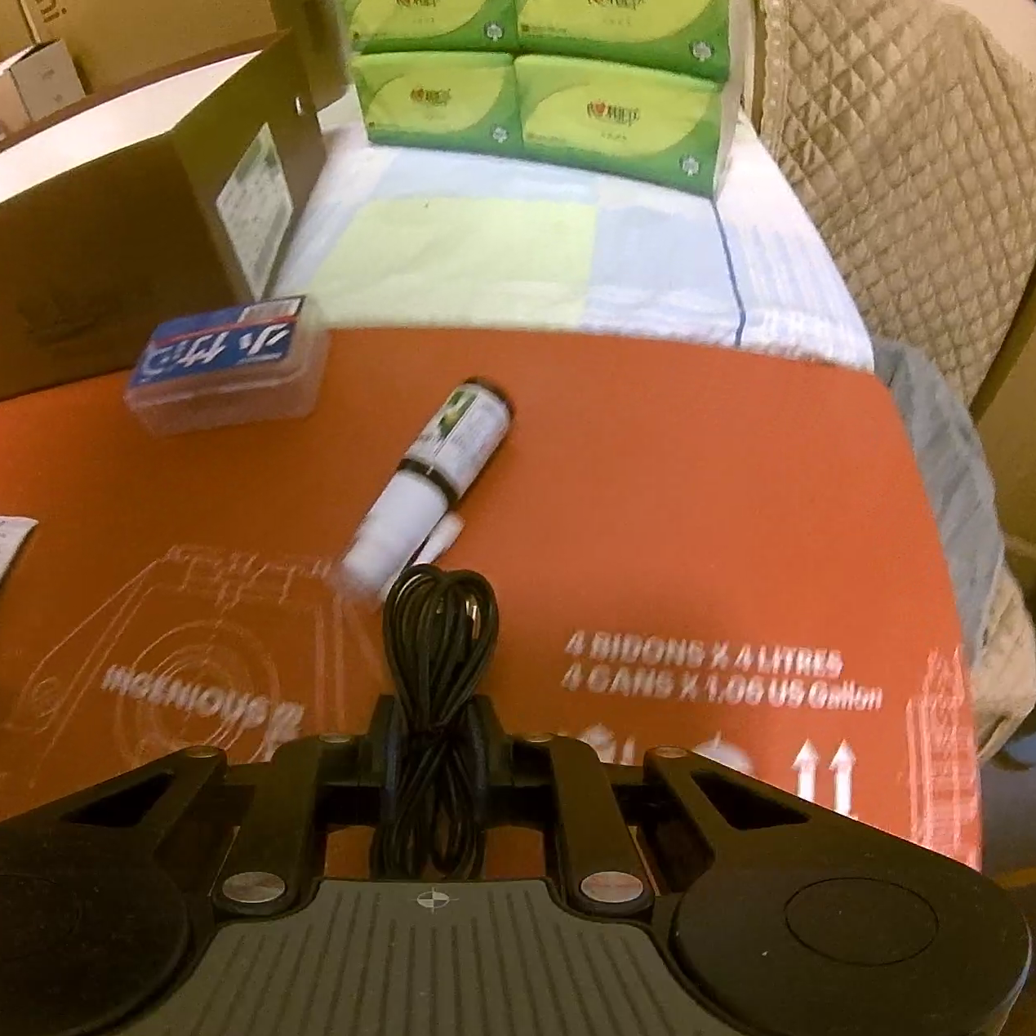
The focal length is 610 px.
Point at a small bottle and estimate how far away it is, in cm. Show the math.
Position in the image: (454, 447)
Endpoints: (351, 592), (496, 387)
Apparent size = √((496 - 351)² + (592 - 387)²) = 251 px
Real size ≈ 8.7 cm
Depth = focal length · real size / apparent size = 610 · 8.7 / 251 = 21.1 cm
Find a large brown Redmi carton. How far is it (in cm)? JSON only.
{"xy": [149, 204], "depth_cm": 20.5}
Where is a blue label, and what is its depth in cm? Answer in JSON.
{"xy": [199, 344], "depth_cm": 23.7}
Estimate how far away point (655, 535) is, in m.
0.196
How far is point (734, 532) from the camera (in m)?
0.192
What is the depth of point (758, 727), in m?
0.157
